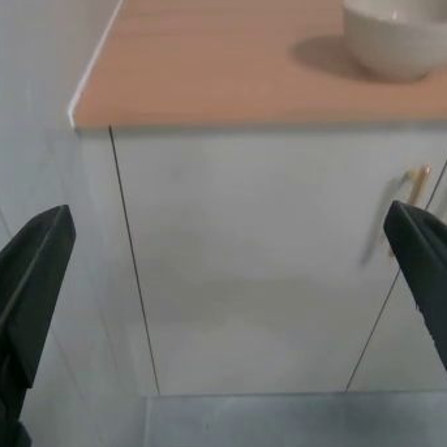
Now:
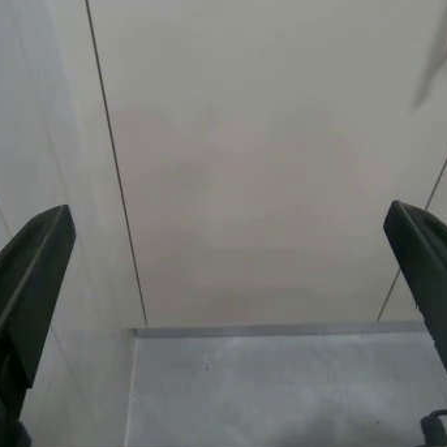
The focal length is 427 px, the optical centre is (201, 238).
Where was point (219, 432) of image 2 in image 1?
out of view
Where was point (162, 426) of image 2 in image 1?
out of view
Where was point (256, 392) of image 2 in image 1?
out of view
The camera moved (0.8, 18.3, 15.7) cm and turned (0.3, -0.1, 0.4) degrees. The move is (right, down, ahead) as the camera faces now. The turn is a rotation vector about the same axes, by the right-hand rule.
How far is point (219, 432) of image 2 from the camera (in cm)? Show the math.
Same point in image 1: out of view, so can't triangulate
Depth: about 71.7 cm
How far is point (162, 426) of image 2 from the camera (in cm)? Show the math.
Same point in image 1: out of view, so can't triangulate
Depth: about 72.2 cm
